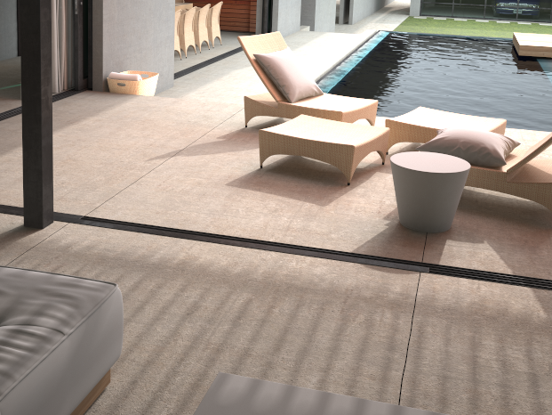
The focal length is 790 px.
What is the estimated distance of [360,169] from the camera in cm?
601

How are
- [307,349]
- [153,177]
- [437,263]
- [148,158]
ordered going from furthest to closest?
[148,158], [153,177], [437,263], [307,349]

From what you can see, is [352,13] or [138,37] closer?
[138,37]

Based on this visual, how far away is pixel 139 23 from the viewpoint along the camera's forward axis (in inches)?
363

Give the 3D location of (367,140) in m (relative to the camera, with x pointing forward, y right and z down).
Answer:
(5.73, 0.67, -0.49)

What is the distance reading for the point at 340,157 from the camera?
5575 millimetres

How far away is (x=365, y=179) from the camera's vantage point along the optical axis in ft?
18.9

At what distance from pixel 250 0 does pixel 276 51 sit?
13874 mm

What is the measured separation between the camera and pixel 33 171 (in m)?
4.38

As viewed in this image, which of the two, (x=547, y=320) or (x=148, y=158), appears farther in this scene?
(x=148, y=158)

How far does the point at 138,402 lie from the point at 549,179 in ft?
10.5

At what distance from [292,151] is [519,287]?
85.1 inches

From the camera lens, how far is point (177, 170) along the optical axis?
18.9 ft

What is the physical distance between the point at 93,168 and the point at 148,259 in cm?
179

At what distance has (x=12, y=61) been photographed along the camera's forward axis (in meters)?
10.2

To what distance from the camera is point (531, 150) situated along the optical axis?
5.49 m

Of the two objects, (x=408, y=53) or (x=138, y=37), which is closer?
(x=138, y=37)

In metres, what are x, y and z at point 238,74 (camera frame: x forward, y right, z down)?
(11.85, -0.57, -2.02)

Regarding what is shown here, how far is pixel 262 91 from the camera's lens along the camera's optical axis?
10.6 metres

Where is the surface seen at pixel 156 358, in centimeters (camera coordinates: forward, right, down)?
(322, -47, 59)

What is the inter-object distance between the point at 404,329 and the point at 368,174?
2473 millimetres

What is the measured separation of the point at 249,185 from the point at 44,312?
2959 millimetres

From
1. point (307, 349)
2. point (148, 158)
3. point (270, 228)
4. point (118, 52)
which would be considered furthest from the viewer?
point (118, 52)
